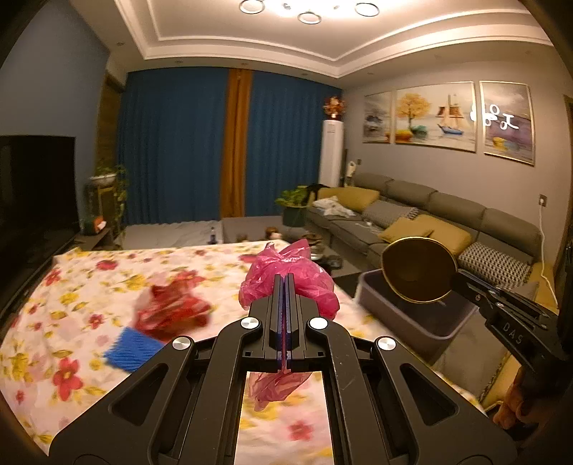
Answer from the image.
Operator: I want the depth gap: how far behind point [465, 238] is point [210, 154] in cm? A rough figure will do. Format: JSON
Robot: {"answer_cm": 159}
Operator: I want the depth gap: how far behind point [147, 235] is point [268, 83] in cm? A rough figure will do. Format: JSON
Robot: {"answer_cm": 44}
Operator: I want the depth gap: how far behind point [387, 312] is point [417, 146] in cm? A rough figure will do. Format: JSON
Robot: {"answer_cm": 184}
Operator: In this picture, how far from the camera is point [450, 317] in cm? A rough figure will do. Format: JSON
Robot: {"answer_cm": 38}
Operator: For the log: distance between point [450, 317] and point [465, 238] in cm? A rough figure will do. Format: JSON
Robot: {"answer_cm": 153}
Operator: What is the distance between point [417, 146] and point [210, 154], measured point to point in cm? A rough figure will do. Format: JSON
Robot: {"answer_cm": 285}
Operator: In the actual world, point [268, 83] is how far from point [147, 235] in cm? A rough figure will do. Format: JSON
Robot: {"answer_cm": 292}
